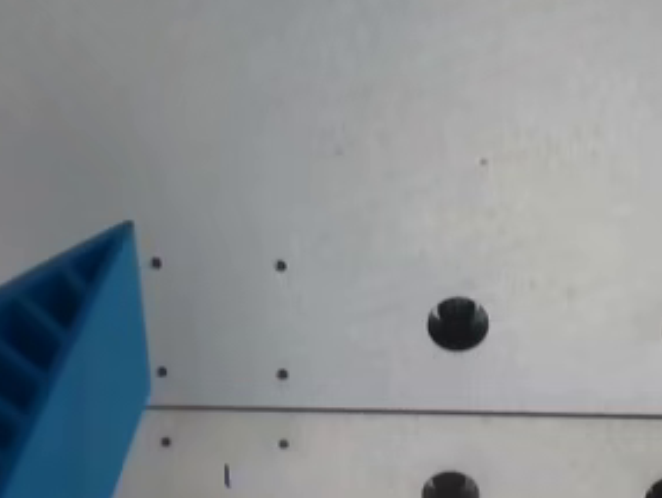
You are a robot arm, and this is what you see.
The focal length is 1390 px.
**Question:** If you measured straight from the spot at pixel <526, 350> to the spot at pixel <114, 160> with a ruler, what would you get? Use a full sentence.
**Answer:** As the crow flies, the spot at pixel <526, 350> to the spot at pixel <114, 160> is 13.2 cm.

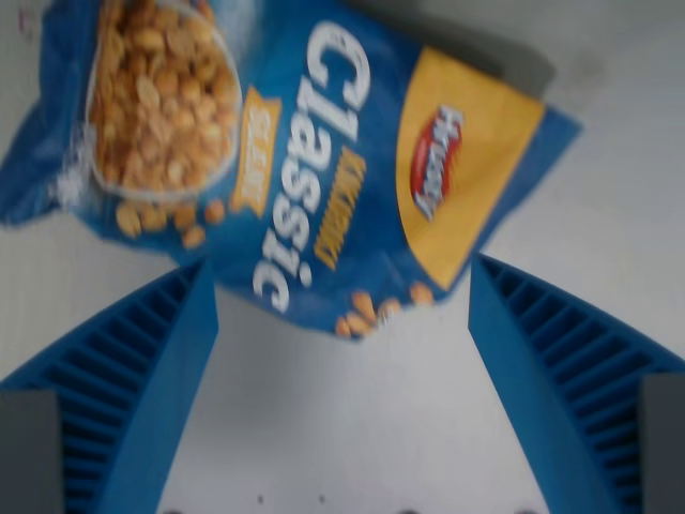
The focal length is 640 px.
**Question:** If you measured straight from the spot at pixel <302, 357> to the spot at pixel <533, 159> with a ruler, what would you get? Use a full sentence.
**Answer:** As the crow flies, the spot at pixel <302, 357> to the spot at pixel <533, 159> is 15.7 cm.

